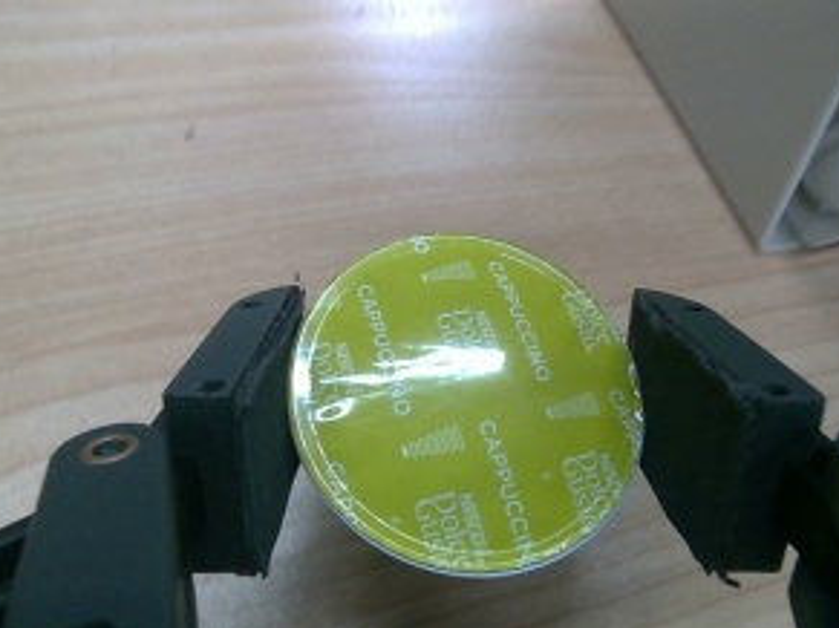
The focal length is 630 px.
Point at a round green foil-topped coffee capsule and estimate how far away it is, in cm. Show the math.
Pixel: (465, 410)
Edges: (292, 406), (638, 406)
Size in pixels = 638 - 292 = 346 px
Real size: about 4.6 cm
Depth = focal length * real size / size in pixels = 630 * 4.6 / 346 = 8.4 cm
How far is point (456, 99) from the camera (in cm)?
19.5
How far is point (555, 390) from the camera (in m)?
0.084
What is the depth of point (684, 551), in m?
0.129
